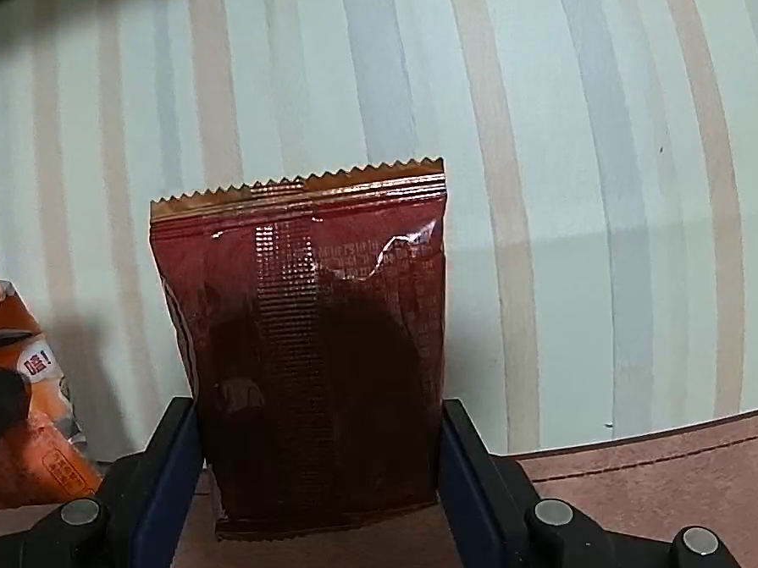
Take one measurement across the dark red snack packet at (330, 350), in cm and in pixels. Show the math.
Real span ≈ 5.5 cm
Opposite edges: (186, 373), (443, 333)
Apparent span = √((443 − 186)² + (373 − 333)²) = 260 px
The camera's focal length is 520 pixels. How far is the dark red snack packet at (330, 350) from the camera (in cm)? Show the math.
Depth = focal length × real span ÷ apparent span = 520 × 5.5 ÷ 260 = 11.0 cm
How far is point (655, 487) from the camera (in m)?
0.152
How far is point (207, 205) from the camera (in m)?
0.103
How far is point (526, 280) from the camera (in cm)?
16.1
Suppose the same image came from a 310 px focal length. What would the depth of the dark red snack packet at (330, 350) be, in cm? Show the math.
Depth = focal length × real span ÷ apparent span = 310 × 5.5 ÷ 260 = 6.6 cm
